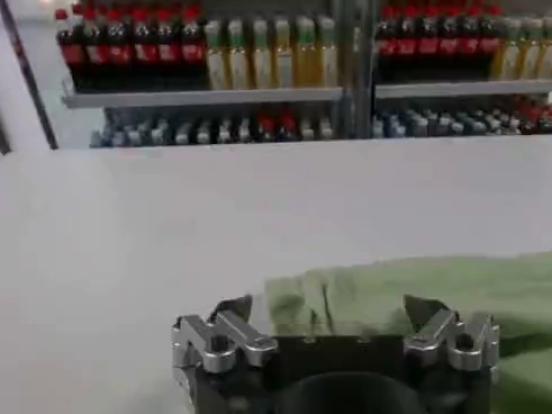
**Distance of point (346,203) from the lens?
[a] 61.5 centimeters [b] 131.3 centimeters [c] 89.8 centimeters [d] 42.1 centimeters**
d

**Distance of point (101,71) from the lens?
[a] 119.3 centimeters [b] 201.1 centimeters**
a

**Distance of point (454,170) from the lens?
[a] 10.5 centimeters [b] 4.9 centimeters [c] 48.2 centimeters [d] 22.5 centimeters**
c

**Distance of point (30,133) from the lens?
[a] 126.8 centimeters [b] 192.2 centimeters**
b

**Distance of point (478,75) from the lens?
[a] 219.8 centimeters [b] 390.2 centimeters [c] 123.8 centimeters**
c

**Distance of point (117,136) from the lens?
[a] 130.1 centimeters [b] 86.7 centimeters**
a

